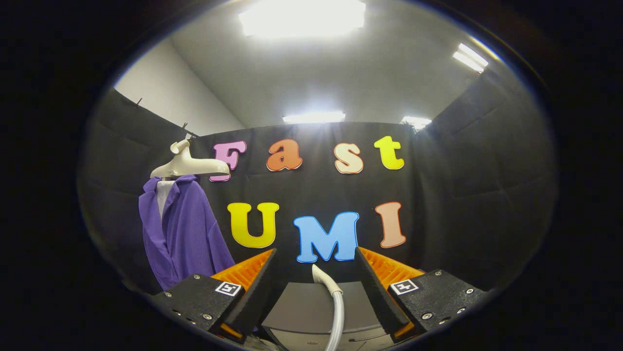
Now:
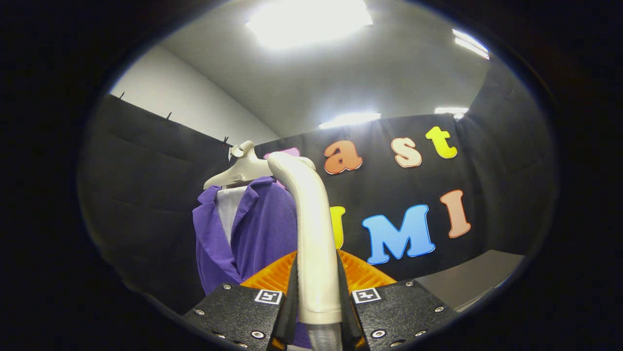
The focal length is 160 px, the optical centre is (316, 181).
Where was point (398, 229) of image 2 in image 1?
[327, 232]
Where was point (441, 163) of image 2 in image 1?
[383, 173]
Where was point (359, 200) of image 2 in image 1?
[294, 199]
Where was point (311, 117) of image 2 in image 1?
[275, 110]
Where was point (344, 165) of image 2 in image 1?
[284, 163]
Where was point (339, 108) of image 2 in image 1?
[305, 106]
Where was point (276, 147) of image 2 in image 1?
[226, 139]
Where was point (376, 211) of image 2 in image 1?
[308, 212]
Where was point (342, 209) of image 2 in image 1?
[276, 206]
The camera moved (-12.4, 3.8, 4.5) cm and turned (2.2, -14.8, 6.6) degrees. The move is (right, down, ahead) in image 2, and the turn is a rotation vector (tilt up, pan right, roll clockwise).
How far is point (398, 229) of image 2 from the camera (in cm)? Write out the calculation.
In image 1: (327, 232)
Lens distortion: too large to triangulate
Depth ≈ 69.0 cm
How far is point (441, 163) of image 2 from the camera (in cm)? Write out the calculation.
In image 1: (383, 173)
Lens distortion: too large to triangulate
Depth ≈ 72.4 cm
